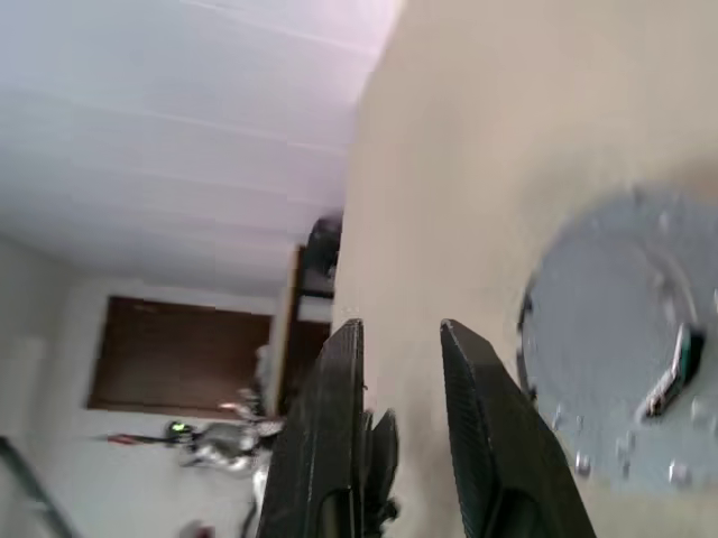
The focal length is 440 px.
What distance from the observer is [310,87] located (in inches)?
34.70

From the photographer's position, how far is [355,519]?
0.201ft

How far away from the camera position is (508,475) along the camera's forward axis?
0.063m

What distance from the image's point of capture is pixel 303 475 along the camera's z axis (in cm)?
6.2

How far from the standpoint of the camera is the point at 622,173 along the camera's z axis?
0.157 metres

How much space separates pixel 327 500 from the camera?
0.194ft

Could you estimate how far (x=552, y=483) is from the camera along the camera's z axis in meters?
0.062

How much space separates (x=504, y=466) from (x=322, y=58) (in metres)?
0.882

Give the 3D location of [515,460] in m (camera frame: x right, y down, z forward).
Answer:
(0.024, 0.028, 0.065)

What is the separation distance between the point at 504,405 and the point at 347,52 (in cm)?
85.8

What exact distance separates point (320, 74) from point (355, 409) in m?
0.884

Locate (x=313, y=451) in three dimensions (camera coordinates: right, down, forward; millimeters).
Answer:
(-6, 27, 65)

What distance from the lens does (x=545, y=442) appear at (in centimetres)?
6.8

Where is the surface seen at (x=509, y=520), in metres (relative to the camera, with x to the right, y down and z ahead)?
(0.022, 0.036, 0.062)

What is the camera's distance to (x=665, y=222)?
11.6cm

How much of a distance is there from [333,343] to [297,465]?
0.030m
